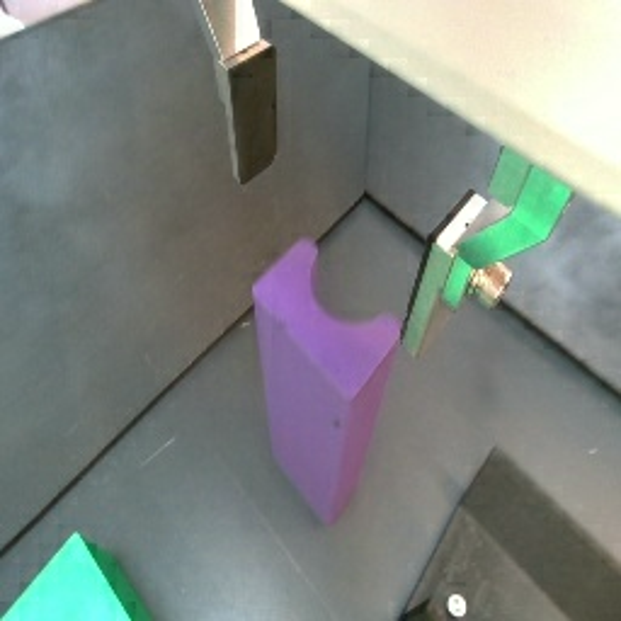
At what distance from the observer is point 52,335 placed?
262 mm

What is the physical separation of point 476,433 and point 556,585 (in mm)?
87

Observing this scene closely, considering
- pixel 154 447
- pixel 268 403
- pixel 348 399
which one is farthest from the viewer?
pixel 154 447

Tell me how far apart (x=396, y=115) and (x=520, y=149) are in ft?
1.174

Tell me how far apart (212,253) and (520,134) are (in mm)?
281

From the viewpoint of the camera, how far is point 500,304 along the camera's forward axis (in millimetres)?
353

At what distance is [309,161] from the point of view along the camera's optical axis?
0.371m

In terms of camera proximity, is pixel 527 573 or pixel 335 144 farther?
pixel 335 144

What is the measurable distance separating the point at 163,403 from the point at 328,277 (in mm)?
171

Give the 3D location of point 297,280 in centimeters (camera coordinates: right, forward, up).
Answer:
(-0.3, 17.2, 1.1)

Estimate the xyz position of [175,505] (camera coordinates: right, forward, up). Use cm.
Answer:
(-9.2, 27.2, -10.4)

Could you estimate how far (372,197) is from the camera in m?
0.410

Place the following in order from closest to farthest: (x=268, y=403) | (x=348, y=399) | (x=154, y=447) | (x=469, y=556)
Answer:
(x=348, y=399)
(x=268, y=403)
(x=469, y=556)
(x=154, y=447)

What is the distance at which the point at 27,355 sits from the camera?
0.255 metres

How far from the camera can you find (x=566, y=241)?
32.2 centimetres

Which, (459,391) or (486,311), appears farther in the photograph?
(486,311)

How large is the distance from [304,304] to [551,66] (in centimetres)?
11.6

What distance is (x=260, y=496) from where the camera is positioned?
0.906ft

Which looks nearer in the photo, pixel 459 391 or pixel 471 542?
pixel 471 542

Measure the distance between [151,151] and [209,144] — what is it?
0.048 meters

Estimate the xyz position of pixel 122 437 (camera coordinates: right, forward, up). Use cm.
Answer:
(-14.1, 29.4, -7.3)

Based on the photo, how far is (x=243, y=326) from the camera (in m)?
0.343

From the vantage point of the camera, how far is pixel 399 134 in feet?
1.289
